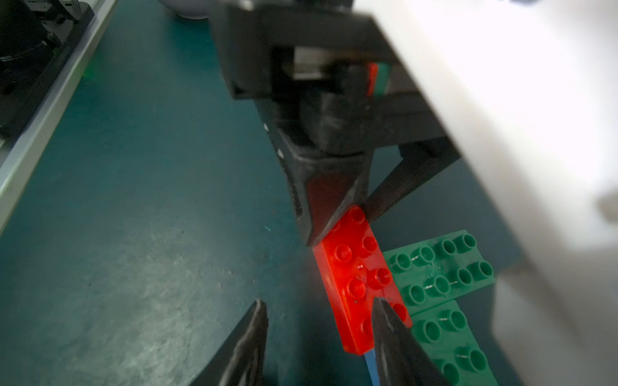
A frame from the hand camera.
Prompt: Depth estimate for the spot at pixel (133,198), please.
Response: 16.3 centimetres.

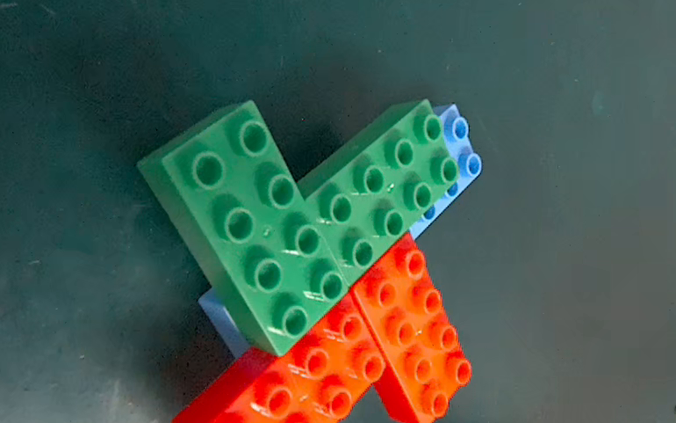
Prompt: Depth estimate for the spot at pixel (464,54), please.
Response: 27.3 centimetres.

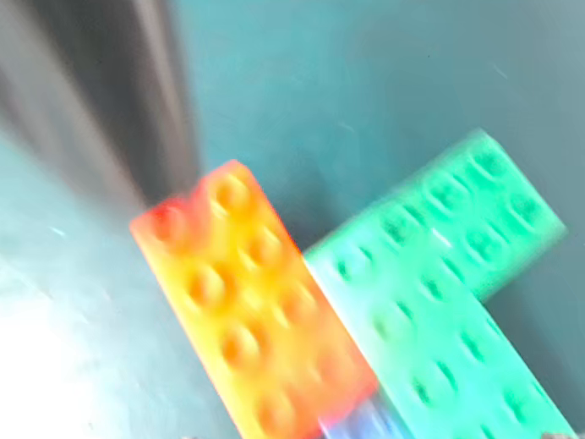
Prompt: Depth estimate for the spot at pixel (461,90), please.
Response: 21.8 centimetres.

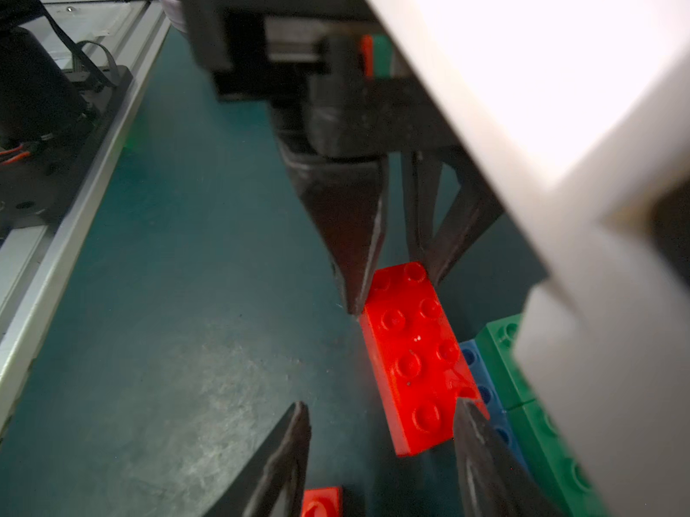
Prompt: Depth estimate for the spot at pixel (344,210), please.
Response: 7.9 centimetres.

